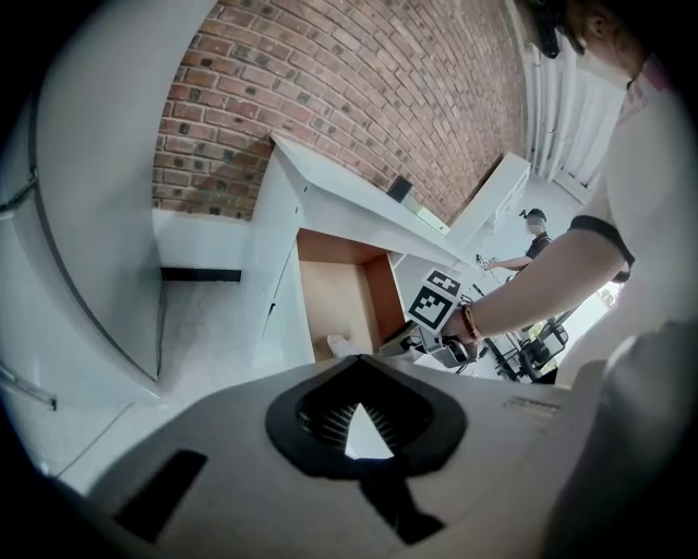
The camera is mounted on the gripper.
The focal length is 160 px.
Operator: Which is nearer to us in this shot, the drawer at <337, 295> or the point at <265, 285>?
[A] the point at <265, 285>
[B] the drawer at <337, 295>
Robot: A
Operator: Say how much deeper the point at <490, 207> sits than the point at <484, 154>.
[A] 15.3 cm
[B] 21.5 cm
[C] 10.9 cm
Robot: B
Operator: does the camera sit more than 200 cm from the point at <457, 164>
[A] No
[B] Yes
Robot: A
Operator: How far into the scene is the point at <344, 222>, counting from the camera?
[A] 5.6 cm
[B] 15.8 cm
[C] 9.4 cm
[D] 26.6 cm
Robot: D
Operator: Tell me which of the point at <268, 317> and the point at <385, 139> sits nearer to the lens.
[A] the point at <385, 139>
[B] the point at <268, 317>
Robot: B
